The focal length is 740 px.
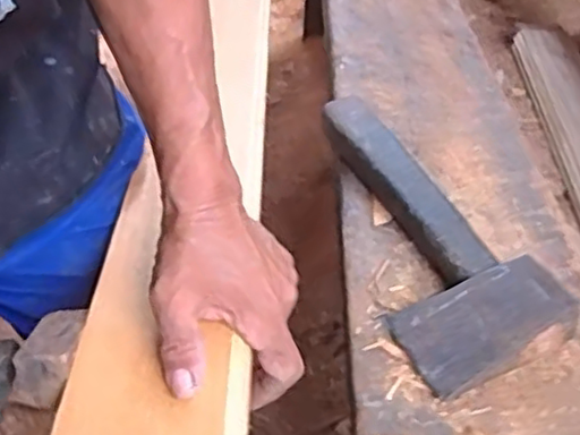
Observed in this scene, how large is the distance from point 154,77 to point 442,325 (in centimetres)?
24.4

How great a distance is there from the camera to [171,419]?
40.1cm

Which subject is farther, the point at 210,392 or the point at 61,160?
the point at 61,160

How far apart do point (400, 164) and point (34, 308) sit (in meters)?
0.318

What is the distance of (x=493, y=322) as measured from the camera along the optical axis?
48.0 cm

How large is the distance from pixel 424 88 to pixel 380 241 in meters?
0.268

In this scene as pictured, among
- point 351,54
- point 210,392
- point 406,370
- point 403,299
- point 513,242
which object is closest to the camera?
point 210,392

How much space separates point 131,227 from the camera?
54.6cm

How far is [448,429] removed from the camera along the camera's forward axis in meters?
0.438

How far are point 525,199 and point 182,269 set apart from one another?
0.320 m

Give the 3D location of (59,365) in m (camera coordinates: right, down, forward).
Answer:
(-0.136, 0.087, 0.433)

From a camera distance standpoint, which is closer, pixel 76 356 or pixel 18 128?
pixel 76 356

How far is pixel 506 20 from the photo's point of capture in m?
1.255

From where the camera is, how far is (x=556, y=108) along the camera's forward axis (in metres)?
0.954

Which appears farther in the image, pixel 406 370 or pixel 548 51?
pixel 548 51

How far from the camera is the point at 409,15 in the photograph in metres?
0.944

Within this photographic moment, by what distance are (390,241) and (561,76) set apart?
570 millimetres

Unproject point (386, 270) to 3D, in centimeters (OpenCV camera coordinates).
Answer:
(7.2, 3.9, 54.9)

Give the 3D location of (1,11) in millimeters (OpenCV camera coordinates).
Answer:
(-122, -87, 311)

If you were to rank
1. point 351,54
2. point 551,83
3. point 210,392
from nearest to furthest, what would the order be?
point 210,392
point 351,54
point 551,83

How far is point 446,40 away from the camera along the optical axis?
2.905ft

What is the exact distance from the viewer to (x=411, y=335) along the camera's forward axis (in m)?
0.484

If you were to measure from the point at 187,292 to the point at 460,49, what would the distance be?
56.0 cm
